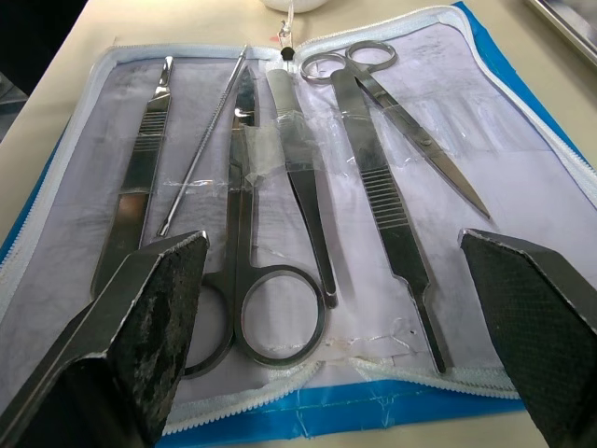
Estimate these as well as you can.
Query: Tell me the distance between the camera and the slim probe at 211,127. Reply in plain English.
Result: The range from the camera to the slim probe at 211,127 is 13.2cm.
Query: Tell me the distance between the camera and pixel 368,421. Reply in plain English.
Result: The range from the camera to pixel 368,421 is 7.6cm.
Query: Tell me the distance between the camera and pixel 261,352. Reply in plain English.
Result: The range from the camera to pixel 261,352 is 8.5cm.
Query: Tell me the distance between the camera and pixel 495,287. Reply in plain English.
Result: The range from the camera to pixel 495,287 is 8.3cm.
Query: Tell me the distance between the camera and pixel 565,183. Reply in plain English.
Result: The range from the camera to pixel 565,183 is 10.4cm.
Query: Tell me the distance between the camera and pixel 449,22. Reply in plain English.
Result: The range from the camera to pixel 449,22 is 16.7cm.
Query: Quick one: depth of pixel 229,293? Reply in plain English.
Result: The distance between the lens and pixel 229,293 is 9.4cm.
